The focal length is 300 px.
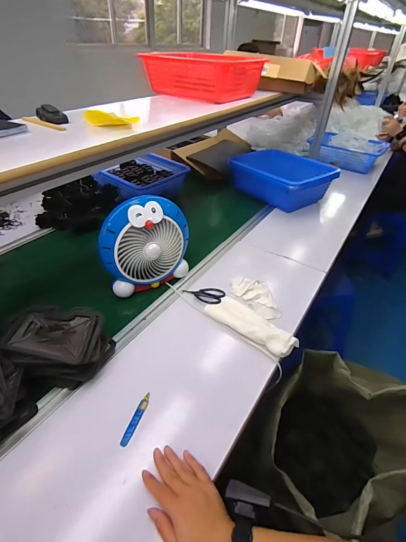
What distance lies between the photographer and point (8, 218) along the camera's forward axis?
1.061 m

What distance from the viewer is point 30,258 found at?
3.101 ft

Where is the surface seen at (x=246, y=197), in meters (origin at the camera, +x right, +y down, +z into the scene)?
(0.220, -0.372, 1.534)

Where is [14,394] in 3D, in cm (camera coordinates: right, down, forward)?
(-30.6, 20.2, 49.4)

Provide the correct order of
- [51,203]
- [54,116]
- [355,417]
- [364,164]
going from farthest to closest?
1. [364,164]
2. [51,203]
3. [355,417]
4. [54,116]

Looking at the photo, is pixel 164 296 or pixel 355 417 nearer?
pixel 164 296

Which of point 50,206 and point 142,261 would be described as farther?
point 50,206

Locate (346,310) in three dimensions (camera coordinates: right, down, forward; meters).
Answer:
(0.641, 0.178, 1.353)

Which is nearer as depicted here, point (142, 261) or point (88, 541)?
point (142, 261)

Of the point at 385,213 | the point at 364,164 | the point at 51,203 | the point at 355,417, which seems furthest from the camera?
the point at 385,213

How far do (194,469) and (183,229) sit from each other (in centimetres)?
53.1

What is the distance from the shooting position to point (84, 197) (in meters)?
1.081

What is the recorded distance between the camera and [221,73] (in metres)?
0.907

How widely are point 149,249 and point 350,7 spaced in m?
1.205

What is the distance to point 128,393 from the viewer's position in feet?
3.847

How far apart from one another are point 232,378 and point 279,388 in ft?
1.890

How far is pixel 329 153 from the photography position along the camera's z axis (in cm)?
155.3

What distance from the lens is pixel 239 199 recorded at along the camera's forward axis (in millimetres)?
1558

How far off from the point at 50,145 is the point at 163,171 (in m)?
0.643

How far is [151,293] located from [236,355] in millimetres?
664

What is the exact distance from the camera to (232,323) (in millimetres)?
714

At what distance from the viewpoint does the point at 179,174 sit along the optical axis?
1.219 metres

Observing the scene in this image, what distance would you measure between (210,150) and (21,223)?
1015 mm
